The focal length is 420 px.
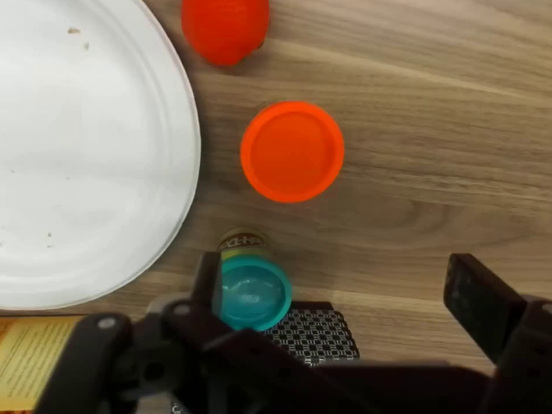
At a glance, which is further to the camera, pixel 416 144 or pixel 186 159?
pixel 416 144

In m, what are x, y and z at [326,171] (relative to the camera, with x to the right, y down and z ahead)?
(0.025, -0.018, 0.215)

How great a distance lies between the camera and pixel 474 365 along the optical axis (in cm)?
36.0

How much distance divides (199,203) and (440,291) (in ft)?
0.631

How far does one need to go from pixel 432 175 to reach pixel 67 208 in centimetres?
23.7

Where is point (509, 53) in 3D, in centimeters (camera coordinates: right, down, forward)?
(13.9, -9.1, 25.9)

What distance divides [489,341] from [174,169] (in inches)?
6.96

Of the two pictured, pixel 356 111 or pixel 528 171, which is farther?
pixel 528 171

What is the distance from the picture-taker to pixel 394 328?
0.332 m

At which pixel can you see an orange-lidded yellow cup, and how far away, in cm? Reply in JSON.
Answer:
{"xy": [292, 152], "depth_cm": 21.2}

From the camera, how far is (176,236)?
27.8cm

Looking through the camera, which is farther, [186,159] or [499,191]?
[499,191]

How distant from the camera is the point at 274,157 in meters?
0.211

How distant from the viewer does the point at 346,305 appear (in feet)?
1.042

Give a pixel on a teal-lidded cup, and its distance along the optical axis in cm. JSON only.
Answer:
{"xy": [257, 296], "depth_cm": 23.5}

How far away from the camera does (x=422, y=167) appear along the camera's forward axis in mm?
281

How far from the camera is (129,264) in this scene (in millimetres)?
265

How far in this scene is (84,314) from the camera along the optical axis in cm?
29.1

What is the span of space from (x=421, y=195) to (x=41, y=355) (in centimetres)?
26.2
